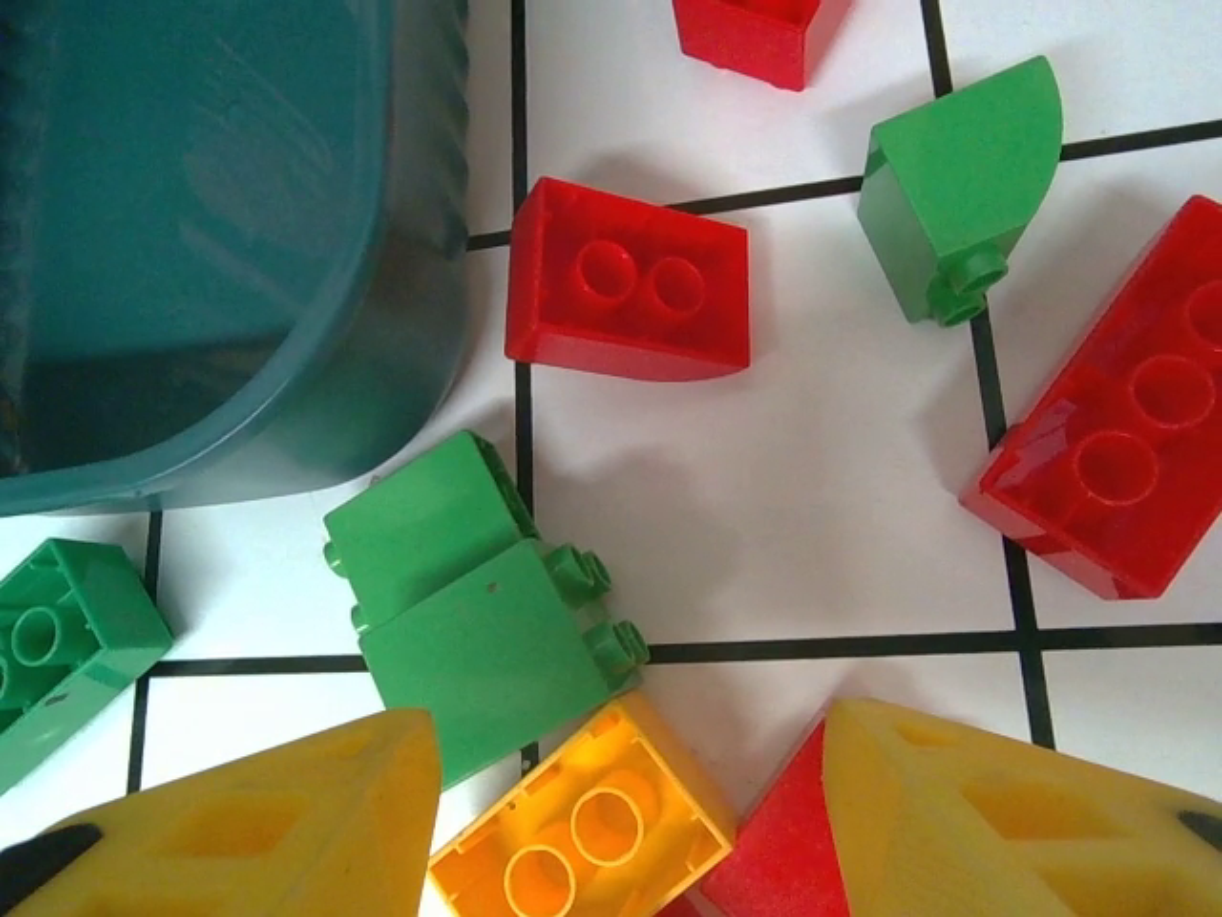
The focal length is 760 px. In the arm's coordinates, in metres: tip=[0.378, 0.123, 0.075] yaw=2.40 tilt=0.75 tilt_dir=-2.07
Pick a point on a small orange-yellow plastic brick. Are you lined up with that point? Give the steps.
Small orange-yellow plastic brick: pixel (577, 833)
Going straight down, the gripper lands at: (694, 713)
Gap right in the picture ≈ -0.016 m
Gap up in the picture ≈ -0.018 m
Picture right, in the arm's axes = (cos(yaw), sin(yaw)) = (cos(2.40), sin(2.40)) = (-0.737, 0.675)
Picture up, in the arm's axes = (-sin(yaw), cos(yaw)) = (-0.675, -0.737)
Move = gap right · picture right + gap up · picture up = -0.016 · (-0.737, 0.675) + (-0.018) · (-0.675, -0.737) = (0.024, 0.002) m
Goal = tip + move = (0.378, 0.123) + (0.024, 0.002) = (0.402, 0.125) m
Distance to move = √(0.024² + 0.002²) = 0.024 m
Lined up (within 0.02 m)? 0.024 ≥ 0.02, so no
